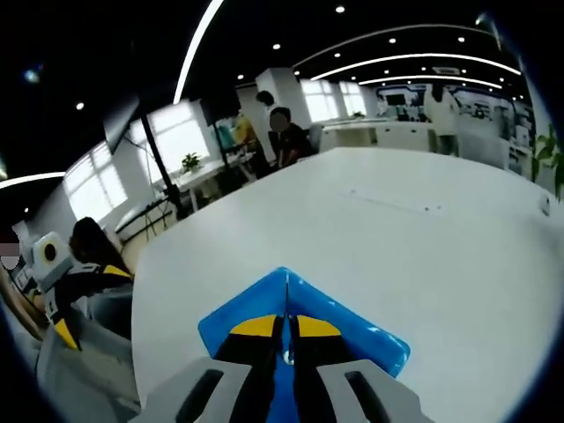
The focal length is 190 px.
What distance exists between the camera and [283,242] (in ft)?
1.154

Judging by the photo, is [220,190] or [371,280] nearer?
[371,280]

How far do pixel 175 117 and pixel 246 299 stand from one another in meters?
4.571

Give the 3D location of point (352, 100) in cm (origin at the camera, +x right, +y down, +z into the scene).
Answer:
(231.1, -425.3, 498.7)

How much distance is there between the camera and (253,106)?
391.4cm

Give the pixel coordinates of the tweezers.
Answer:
(286, 304)

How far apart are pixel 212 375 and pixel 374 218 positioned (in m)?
0.361

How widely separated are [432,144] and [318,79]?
4.246 metres

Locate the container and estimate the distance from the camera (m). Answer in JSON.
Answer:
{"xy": [374, 339], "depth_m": 0.119}

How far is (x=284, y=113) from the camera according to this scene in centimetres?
172.5

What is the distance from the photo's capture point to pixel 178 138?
3.330m

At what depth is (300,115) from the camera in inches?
145.79

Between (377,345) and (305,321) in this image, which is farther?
(377,345)

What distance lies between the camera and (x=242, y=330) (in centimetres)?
7.9

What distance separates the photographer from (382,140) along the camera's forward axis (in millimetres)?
2128

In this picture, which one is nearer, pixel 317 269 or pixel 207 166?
pixel 317 269

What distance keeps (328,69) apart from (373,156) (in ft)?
16.114

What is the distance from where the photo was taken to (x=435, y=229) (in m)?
0.252

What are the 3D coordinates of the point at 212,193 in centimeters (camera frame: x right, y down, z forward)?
(-115.0, -51.8, 278.8)
